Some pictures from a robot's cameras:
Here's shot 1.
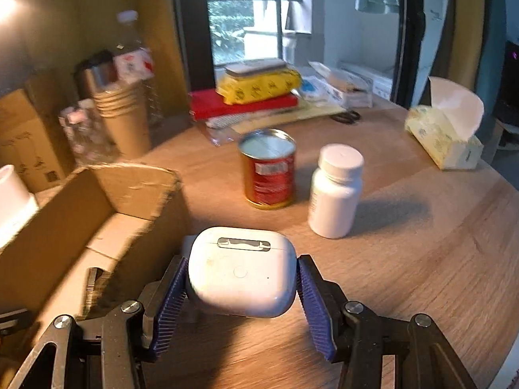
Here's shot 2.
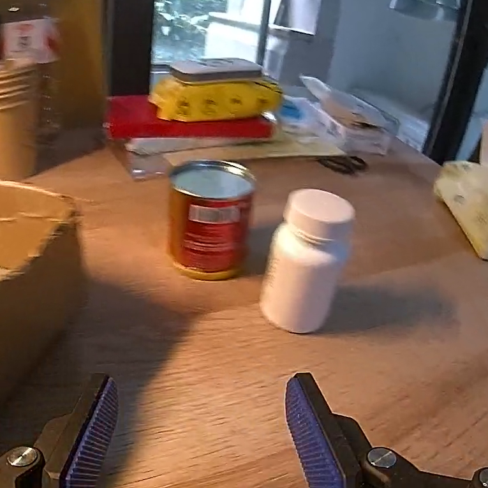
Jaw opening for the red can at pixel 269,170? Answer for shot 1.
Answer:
4.9 cm
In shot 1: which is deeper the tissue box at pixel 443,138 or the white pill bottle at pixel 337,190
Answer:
The tissue box
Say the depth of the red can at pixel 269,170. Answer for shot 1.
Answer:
21.7 cm
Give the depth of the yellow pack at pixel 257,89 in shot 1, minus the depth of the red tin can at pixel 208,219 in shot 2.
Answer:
13.9 cm
